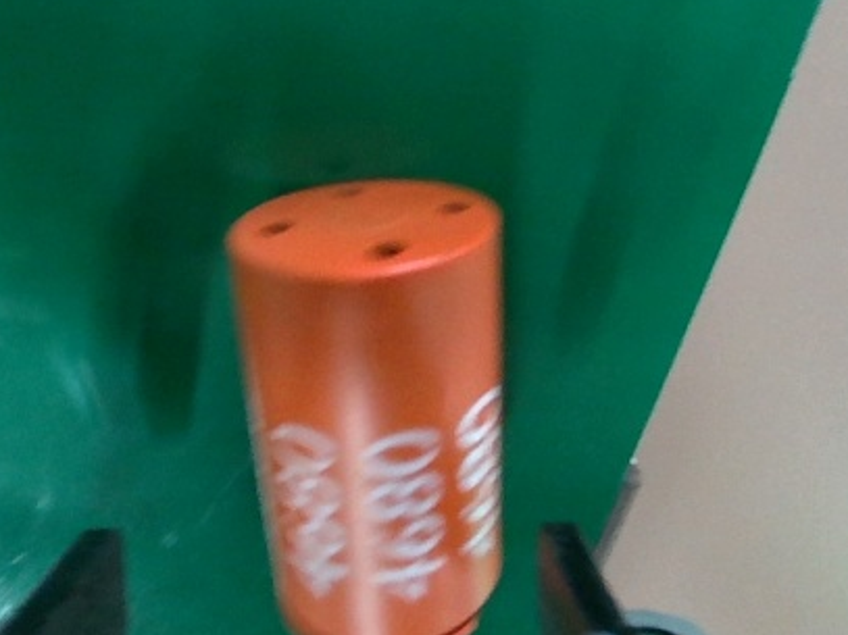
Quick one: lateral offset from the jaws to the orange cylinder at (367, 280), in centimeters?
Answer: 0.8cm to the right
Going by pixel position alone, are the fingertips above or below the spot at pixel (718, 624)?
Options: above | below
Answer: above
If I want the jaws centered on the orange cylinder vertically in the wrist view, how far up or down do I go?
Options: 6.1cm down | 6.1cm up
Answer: 6.1cm up
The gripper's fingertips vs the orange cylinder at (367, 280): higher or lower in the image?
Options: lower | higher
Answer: lower
